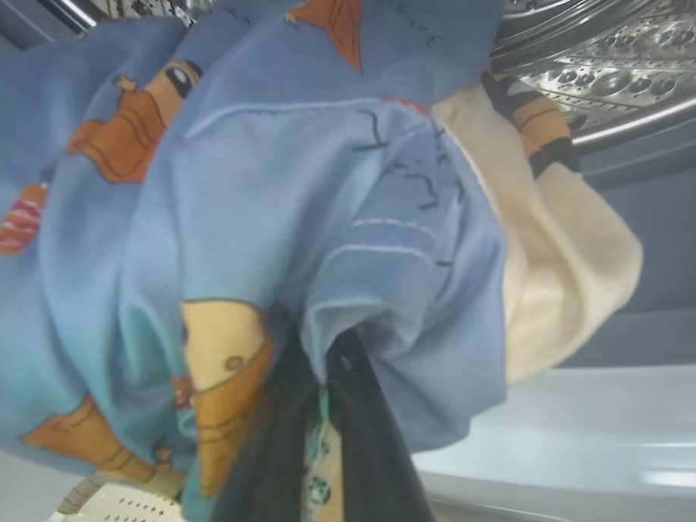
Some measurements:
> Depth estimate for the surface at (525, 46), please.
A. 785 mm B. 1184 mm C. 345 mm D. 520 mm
C. 345 mm
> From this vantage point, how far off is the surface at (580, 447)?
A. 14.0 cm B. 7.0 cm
A. 14.0 cm
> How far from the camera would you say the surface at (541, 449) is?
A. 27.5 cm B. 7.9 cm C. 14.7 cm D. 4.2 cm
C. 14.7 cm
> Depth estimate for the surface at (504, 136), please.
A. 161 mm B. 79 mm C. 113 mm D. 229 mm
C. 113 mm
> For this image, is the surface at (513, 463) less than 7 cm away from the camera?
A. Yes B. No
B. No
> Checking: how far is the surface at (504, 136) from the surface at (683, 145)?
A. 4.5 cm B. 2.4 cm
A. 4.5 cm
